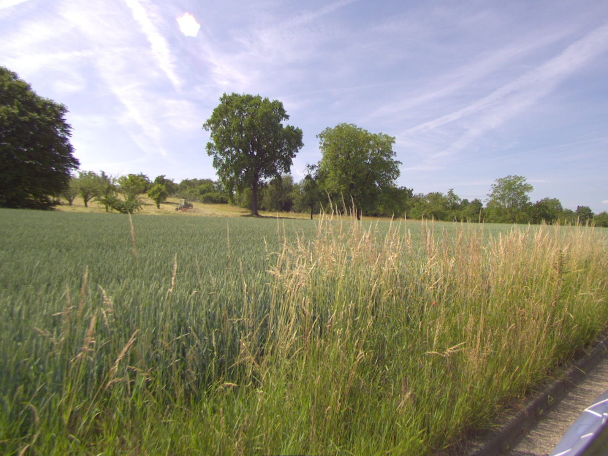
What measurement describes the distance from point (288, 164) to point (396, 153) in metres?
16.8

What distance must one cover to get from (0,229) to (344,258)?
745 centimetres

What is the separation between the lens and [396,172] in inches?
2302

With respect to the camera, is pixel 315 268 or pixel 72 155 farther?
pixel 72 155

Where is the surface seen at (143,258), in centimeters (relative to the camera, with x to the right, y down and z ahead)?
(-208, 39, 485)

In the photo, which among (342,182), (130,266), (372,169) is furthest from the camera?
(372,169)

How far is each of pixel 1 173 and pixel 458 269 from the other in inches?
1526

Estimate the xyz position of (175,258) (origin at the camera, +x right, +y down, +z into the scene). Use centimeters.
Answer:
(-180, 41, 524)

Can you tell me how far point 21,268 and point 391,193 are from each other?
58.5 meters

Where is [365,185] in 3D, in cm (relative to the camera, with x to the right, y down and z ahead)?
(933, -623, 5728)

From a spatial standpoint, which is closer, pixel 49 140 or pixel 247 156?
pixel 49 140

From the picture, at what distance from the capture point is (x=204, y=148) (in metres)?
64.1

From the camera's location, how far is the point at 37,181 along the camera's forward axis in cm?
3218

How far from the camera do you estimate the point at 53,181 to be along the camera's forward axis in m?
33.4

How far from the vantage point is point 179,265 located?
14.6ft

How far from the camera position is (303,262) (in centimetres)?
569

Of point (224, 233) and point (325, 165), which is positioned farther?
point (325, 165)

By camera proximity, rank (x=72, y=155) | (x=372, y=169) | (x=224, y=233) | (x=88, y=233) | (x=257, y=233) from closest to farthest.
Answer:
(x=88, y=233)
(x=224, y=233)
(x=257, y=233)
(x=72, y=155)
(x=372, y=169)

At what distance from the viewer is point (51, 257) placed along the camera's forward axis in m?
4.69

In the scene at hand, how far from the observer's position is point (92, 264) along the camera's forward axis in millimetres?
4601

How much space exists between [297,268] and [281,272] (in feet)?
0.78

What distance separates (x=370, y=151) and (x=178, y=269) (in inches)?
2366

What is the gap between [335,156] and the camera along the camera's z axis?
2241 inches
